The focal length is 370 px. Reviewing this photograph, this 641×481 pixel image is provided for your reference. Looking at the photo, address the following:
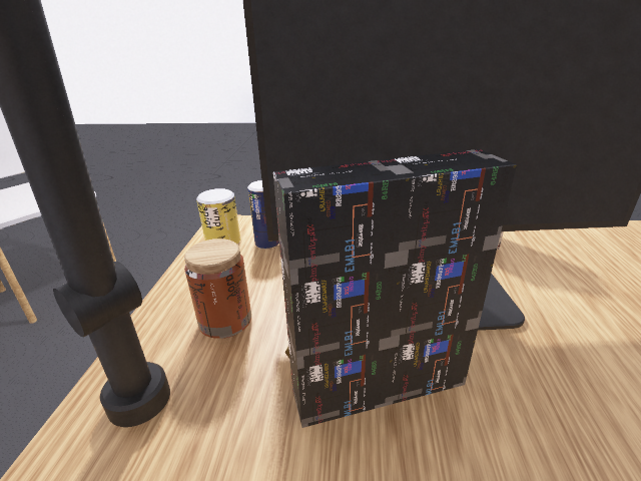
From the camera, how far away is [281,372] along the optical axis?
494mm

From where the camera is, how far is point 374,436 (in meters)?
0.41

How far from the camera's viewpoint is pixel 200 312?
526mm

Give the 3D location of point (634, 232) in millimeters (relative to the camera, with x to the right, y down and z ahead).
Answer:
(668, -16, 797)

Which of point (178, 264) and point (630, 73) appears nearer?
point (630, 73)

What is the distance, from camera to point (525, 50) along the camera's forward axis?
0.45m

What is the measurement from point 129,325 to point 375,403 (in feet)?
0.94

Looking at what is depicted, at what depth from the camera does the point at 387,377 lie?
420 mm

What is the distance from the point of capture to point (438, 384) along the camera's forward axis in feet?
1.48

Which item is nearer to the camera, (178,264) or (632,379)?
(632,379)

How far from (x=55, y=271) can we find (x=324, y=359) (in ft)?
6.87

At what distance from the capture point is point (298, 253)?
0.31 m

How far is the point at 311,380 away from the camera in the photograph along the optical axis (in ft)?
1.28

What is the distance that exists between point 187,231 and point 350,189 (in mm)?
2172

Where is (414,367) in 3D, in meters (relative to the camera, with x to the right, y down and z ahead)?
(0.106, 0.144, 0.425)

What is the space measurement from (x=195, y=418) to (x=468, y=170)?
399mm
